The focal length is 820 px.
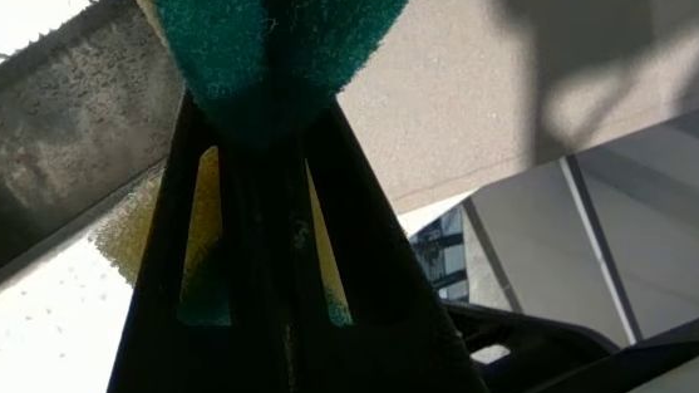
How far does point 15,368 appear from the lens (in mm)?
337

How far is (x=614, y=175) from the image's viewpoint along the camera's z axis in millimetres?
940

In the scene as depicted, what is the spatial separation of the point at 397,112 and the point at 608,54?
112mm

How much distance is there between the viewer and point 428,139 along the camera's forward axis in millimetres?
384

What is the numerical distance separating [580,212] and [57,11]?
2.450ft

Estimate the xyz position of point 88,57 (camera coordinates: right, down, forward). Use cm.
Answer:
(-16.7, -8.8, 49.8)

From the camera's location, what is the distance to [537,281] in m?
1.317

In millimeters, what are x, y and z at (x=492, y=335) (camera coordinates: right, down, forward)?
(104, 105, 674)

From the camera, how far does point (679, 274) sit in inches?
37.19

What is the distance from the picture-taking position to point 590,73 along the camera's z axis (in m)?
0.411

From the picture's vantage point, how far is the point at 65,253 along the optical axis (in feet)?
1.073

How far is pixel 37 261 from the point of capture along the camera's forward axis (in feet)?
1.067

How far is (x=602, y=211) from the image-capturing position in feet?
3.333

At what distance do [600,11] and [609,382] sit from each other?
219 mm

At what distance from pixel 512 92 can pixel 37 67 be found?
0.953 feet

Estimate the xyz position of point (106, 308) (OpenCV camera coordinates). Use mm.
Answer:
(-105, 49, 347)
